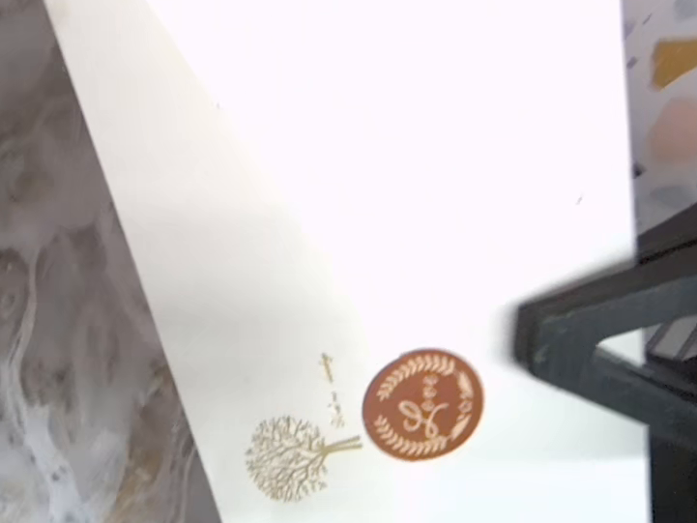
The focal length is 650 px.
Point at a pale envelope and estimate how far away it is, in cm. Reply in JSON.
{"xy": [344, 63], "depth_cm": 12.7}
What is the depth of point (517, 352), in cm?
15.3
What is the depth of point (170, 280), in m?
0.143
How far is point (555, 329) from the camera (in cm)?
14.5
